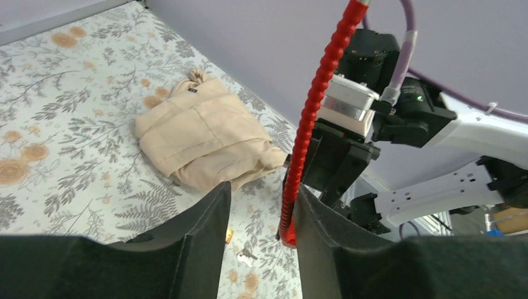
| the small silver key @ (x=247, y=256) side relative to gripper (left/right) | left |
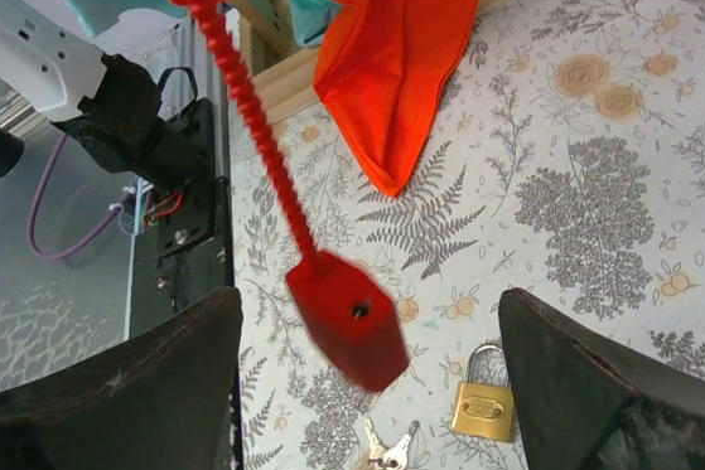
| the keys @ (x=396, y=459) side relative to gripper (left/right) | right |
